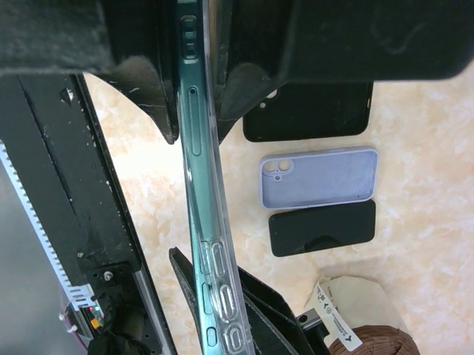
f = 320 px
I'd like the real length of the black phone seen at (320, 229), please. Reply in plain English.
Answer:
Best guess, 15 cm.
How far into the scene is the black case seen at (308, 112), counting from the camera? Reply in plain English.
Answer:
39 cm from the camera.
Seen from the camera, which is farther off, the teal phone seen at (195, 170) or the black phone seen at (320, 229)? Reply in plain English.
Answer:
The black phone, I'd say.
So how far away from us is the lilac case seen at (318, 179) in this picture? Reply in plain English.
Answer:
The depth is 42 cm.
